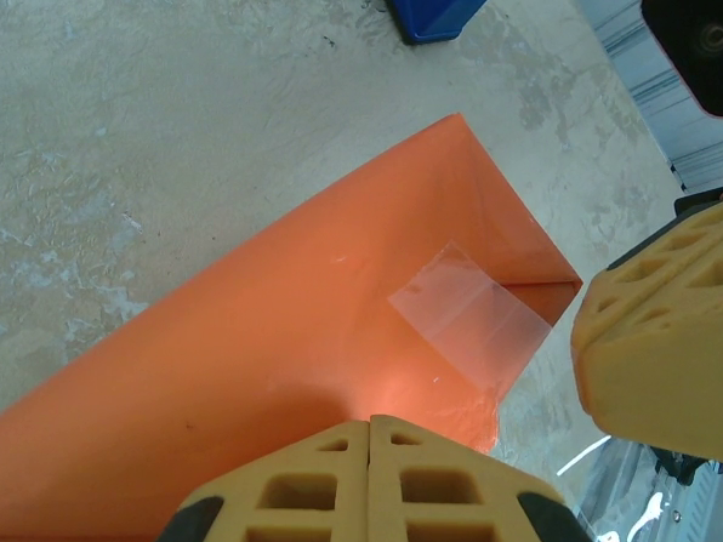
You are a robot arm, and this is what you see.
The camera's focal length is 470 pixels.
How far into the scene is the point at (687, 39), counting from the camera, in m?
About 0.119 m.
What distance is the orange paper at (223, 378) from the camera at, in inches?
About 3.3 in.
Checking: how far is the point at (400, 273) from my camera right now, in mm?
About 110 mm.
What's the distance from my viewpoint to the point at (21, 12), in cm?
About 21.8 cm.
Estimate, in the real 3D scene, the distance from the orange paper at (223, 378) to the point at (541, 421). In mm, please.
About 325 mm.
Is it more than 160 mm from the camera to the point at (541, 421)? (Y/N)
Y.
